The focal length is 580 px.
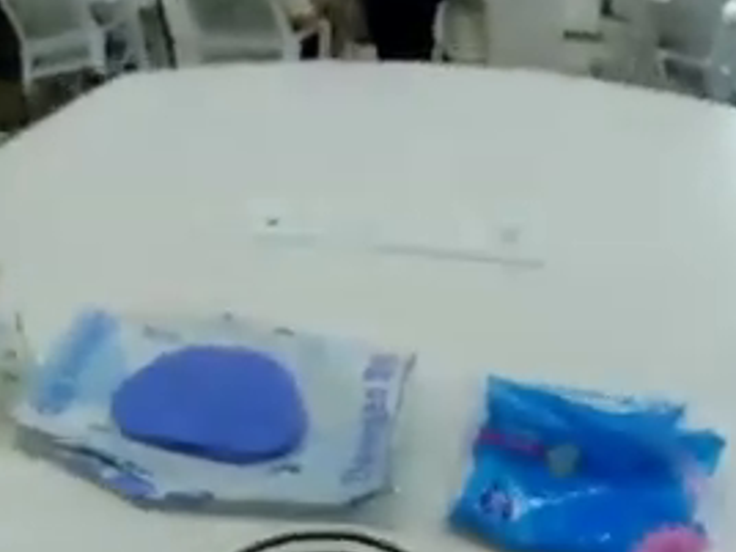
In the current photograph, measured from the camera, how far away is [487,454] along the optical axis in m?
0.263

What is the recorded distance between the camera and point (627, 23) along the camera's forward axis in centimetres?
263.2

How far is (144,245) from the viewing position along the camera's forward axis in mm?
463

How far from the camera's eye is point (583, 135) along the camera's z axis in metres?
0.673

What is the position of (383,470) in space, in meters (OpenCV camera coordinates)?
(0.010, 0.088, 0.257)

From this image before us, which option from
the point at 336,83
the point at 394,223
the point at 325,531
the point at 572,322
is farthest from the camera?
the point at 336,83

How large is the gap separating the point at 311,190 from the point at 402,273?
0.158m

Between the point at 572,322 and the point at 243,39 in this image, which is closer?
the point at 572,322

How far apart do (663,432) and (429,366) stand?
144 mm

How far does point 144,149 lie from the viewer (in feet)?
2.175

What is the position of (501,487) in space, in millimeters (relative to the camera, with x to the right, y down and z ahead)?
(66, 93, 254)

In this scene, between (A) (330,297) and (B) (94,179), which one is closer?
(A) (330,297)

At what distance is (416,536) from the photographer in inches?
9.75

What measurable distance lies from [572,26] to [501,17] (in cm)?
39.2

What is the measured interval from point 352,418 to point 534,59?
2913 mm

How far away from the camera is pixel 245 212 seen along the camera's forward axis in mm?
504

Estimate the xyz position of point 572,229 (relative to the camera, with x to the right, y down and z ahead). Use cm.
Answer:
(17.9, -4.2, 48.2)

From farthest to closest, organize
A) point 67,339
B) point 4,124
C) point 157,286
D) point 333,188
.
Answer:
1. point 4,124
2. point 333,188
3. point 157,286
4. point 67,339

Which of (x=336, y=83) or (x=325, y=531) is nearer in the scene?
(x=325, y=531)

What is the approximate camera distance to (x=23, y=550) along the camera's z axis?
0.222m

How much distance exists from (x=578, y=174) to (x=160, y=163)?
0.455 metres

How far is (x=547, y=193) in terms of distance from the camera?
0.536m

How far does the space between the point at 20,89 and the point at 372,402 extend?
3.318 metres
